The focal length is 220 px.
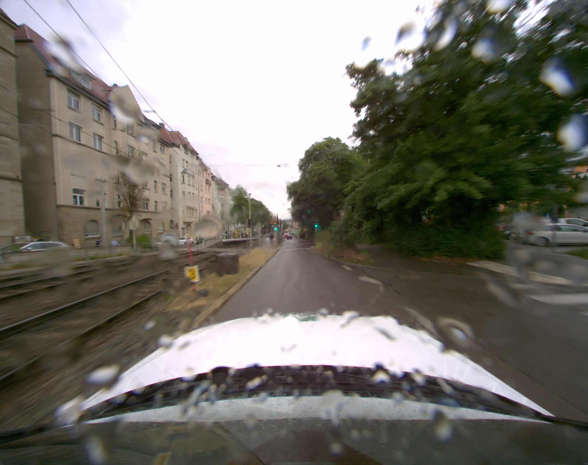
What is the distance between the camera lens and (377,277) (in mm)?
7586

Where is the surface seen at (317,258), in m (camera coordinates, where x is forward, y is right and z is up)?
(13.68, 1.23, -1.70)

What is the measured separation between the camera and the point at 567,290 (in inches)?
198

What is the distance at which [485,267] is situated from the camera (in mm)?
7402

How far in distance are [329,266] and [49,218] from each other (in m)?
28.0

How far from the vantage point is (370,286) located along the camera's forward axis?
6296mm

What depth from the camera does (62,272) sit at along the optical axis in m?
9.76

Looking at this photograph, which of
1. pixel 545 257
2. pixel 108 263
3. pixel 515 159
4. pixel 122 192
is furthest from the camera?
pixel 122 192

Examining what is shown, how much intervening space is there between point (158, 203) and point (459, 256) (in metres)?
41.3

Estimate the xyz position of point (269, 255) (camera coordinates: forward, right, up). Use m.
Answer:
(15.93, -2.04, -1.77)

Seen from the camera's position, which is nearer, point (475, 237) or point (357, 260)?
point (475, 237)

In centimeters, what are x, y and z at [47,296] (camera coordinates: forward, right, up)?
(644, -734, -190)

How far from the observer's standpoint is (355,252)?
11.6 m

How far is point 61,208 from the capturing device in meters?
21.3

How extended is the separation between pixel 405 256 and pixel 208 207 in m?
55.8

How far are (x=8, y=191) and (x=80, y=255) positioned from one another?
10.8 m

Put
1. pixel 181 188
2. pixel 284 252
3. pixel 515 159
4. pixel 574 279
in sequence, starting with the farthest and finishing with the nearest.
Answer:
pixel 181 188 > pixel 284 252 > pixel 515 159 > pixel 574 279

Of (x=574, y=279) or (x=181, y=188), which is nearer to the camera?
(x=574, y=279)

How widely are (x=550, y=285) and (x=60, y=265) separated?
68.4 ft

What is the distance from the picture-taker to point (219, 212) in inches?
2645

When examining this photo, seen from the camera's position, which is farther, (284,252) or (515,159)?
(284,252)

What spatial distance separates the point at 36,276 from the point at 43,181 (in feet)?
65.8

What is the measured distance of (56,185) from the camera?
842 inches
